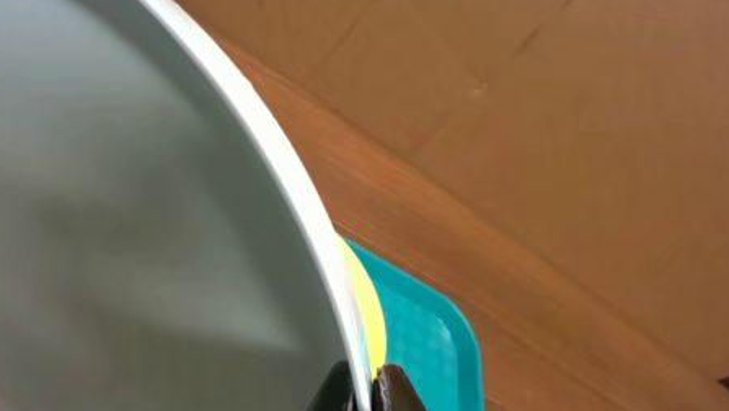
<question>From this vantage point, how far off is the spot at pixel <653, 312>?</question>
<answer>76.4 centimeters</answer>
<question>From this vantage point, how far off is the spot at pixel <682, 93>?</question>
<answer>54.4 centimeters</answer>
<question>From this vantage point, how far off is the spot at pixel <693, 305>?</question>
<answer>74.9 centimeters</answer>
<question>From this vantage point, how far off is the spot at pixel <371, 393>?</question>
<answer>8.3 centimeters</answer>
